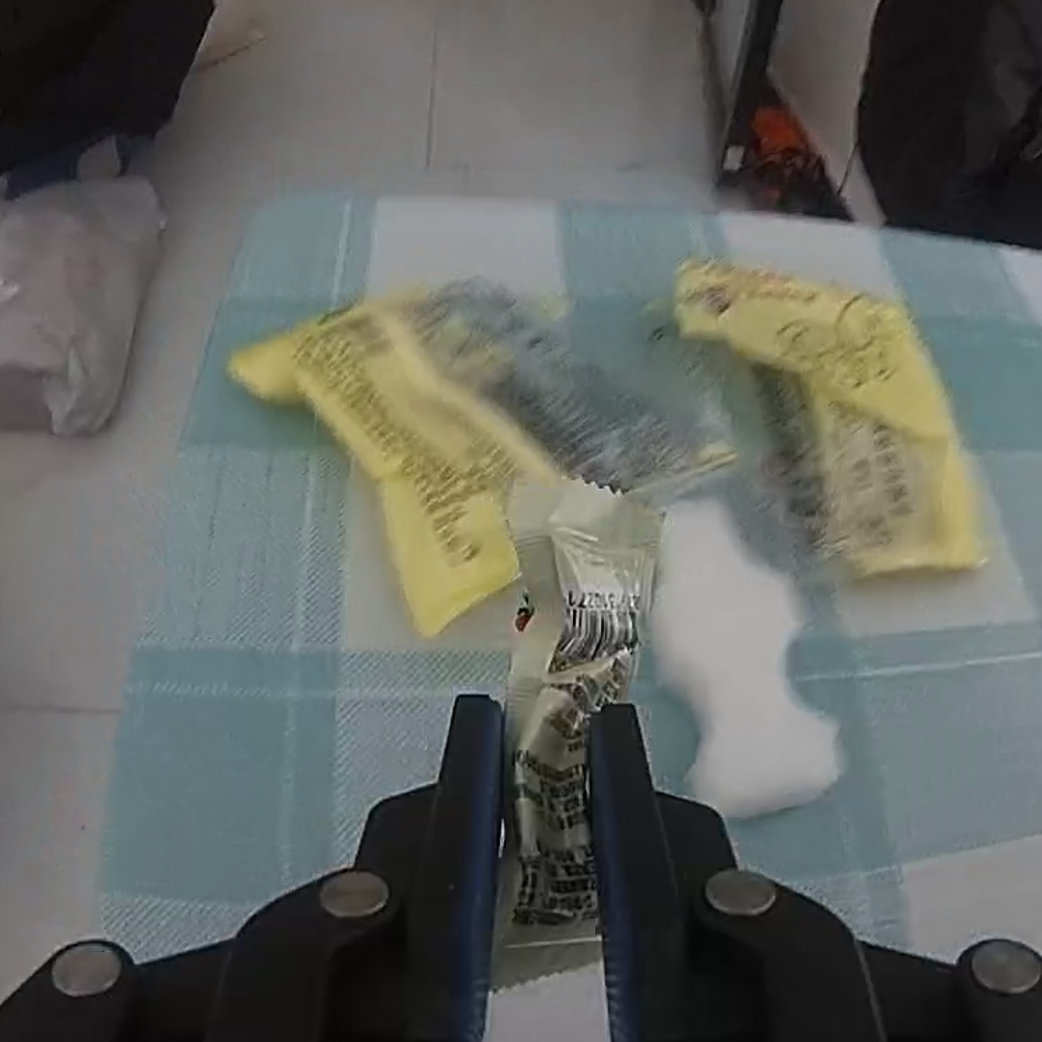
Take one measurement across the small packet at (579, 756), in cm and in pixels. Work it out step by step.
True size ≈ 6.4 cm
Opposite edges: (576, 934), (586, 485)
Apparent size = √((586 - 576)² + (934 - 485)²) = 449 px
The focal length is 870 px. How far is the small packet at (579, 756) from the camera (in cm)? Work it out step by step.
Distance from the camera = focal length × true size / apparent size = 870 × 6.4 / 449 = 12.4 cm
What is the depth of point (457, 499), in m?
0.226
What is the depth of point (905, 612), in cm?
25.1
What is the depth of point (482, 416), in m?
0.247
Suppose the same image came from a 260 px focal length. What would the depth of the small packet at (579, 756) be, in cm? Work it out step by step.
Distance from the camera = focal length × true size / apparent size = 260 × 6.4 / 449 = 3.7 cm
